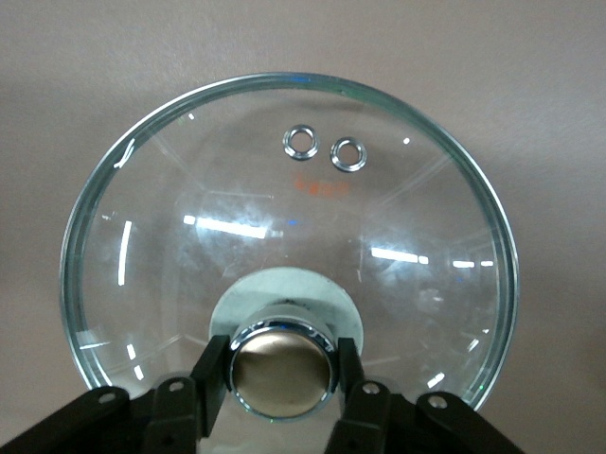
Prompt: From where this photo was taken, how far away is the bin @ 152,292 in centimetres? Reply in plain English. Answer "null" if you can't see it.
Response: null

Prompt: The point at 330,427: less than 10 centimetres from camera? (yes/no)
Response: No

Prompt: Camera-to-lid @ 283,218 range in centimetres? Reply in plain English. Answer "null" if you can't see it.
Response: Measured from the camera, the lid @ 283,218 is 24.1 centimetres away.

